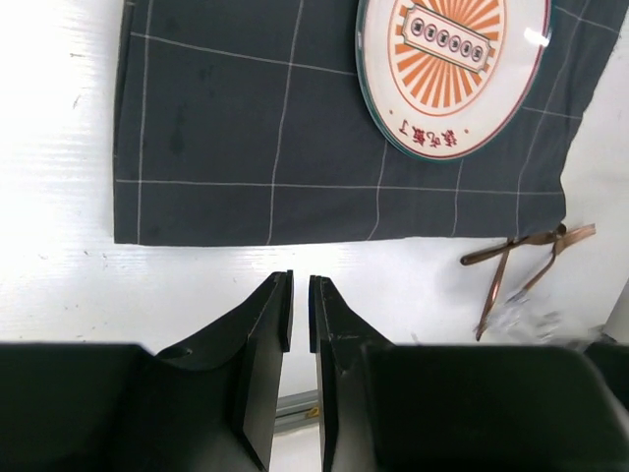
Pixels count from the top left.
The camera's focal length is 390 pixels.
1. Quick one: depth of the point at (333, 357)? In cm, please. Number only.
7.4
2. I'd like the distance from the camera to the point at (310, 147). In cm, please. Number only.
30.2
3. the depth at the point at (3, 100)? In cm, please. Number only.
21.3
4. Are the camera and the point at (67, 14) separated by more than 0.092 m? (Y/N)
Y
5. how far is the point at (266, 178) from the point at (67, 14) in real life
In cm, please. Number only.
15.3
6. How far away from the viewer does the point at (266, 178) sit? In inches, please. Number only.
11.7
